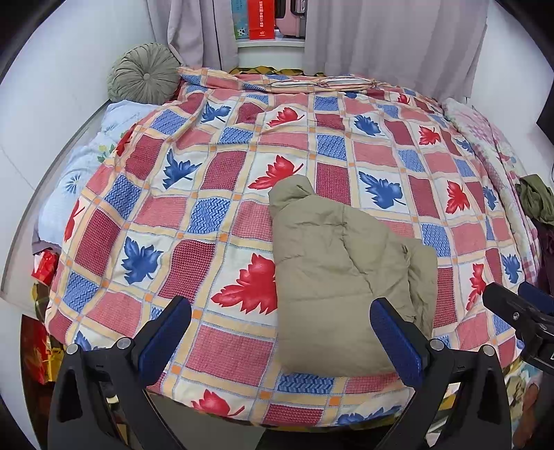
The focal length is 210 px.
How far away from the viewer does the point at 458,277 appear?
403mm

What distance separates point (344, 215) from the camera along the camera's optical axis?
0.35 meters

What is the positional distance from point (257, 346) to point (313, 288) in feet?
0.52

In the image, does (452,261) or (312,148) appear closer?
(452,261)

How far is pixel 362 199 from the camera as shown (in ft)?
1.72

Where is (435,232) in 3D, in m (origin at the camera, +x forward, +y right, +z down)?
(0.469, 0.424, -0.010)

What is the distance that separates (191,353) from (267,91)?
90.7 cm

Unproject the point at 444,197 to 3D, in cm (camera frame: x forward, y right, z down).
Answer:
(52.6, 52.7, -12.6)

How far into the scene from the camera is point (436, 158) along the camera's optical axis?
23.13 inches

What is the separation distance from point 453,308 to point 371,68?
1.09 metres

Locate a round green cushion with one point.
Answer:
(143, 73)

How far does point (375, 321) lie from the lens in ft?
0.35

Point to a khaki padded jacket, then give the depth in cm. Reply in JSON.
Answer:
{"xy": [346, 273], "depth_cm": 31.3}

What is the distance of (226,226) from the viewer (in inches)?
17.90

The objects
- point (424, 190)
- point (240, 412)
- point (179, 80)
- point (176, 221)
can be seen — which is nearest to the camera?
point (240, 412)

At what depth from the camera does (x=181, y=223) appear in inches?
18.91

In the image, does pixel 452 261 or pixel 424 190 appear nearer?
pixel 452 261

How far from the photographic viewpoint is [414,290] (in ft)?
1.05

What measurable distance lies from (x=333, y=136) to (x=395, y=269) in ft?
1.58
